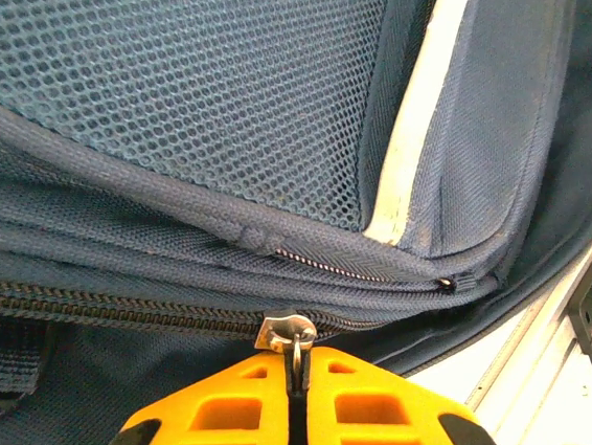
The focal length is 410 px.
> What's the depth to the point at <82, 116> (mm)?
64 mm.
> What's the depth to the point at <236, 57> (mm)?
80 mm.
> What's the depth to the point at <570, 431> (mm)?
337 mm.
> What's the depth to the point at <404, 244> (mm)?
96 mm.
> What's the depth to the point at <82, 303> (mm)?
76 mm.
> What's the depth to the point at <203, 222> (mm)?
75 mm.
